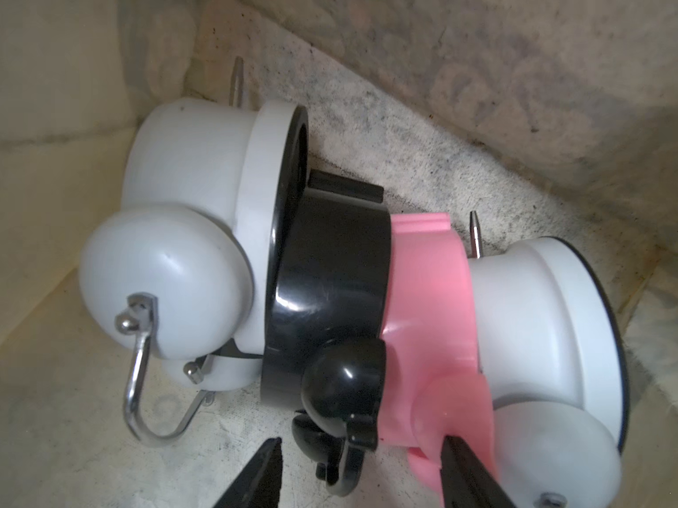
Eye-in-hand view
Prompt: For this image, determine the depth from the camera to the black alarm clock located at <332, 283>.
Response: 4.1 inches

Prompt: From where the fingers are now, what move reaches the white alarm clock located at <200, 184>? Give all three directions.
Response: left by 2.2 inches, up by 2.7 inches and forward by 1.6 inches

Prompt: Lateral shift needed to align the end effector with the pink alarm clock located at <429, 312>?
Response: right by 0.9 inches

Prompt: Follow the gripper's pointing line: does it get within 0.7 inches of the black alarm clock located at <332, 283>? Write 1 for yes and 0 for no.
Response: 0

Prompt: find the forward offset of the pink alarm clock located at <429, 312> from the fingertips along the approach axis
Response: 1.2 inches

